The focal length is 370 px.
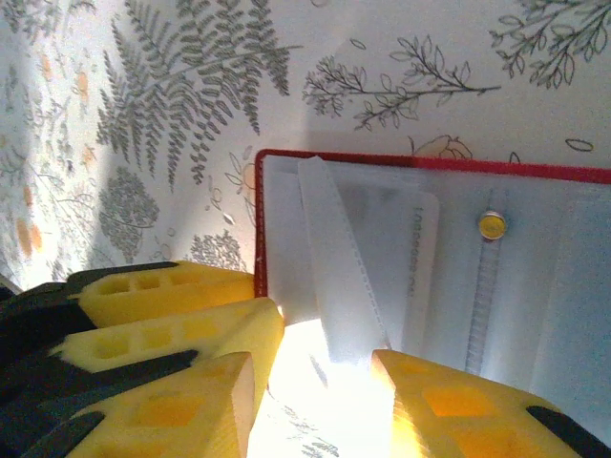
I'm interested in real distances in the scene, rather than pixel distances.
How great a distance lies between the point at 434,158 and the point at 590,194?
0.036 metres

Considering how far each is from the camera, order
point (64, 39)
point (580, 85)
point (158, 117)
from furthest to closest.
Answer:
point (64, 39) > point (158, 117) > point (580, 85)

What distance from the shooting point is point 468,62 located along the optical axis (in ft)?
0.299

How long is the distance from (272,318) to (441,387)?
64 millimetres

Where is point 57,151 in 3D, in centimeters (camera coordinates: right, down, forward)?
(-18.2, -5.6, 26.8)

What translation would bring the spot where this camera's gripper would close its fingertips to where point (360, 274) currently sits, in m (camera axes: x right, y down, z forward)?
(0.014, -0.022, 0.016)

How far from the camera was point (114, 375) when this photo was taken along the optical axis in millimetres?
92

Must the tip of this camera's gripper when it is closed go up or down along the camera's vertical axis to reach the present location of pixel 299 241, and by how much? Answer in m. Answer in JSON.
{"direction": "up", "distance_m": 0.031}

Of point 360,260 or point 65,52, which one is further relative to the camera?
point 65,52

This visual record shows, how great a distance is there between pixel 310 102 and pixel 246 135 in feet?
0.108

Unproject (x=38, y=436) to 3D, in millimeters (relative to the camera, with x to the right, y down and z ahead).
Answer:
(-62, 48, 85)

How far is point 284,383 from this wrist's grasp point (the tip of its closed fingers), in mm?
70

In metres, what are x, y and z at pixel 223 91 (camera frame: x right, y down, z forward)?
(-0.034, -0.055, 0.148)

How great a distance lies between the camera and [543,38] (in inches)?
3.19

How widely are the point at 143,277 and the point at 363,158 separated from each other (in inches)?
3.68

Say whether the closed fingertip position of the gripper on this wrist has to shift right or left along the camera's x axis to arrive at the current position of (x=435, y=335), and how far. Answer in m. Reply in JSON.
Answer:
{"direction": "right", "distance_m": 0.035}

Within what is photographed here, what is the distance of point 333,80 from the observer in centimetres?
11.6

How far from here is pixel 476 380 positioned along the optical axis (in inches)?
2.85

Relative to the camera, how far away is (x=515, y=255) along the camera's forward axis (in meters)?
0.092

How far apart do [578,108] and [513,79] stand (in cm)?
1.5

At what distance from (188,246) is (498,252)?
140mm

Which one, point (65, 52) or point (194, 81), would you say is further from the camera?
point (65, 52)

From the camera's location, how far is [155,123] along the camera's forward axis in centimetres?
18.3

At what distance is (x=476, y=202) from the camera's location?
0.311 ft

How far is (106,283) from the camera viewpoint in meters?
0.136

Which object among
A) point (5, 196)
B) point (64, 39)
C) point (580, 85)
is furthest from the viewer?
point (5, 196)

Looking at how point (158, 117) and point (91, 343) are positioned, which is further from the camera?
point (158, 117)
